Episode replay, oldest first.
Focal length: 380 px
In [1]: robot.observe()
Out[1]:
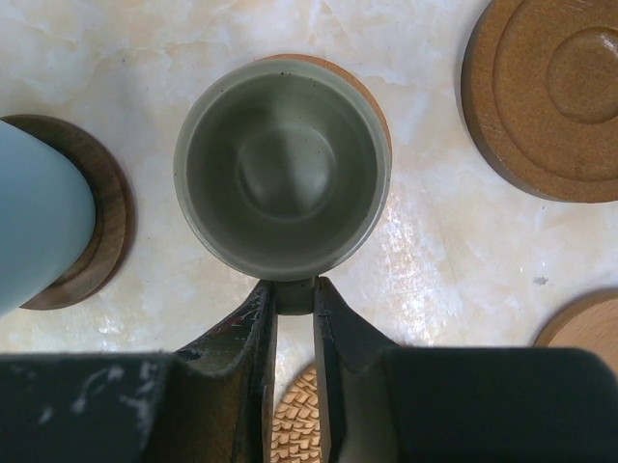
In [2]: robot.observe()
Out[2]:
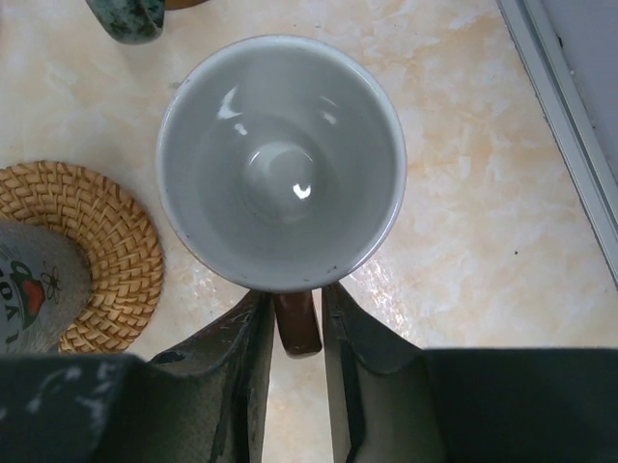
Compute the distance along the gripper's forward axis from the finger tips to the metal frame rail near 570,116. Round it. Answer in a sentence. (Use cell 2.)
Moving straight along its axis, the tool tip reaches the level of the metal frame rail near 570,116 after 10 cm.
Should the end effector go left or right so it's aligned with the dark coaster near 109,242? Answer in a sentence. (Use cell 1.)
Relative to the end effector, the dark coaster near 109,242 falls on the left.
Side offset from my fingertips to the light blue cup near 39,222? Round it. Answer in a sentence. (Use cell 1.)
Lining my fingers up with the light blue cup near 39,222 takes a sideways move of 9 cm to the left.
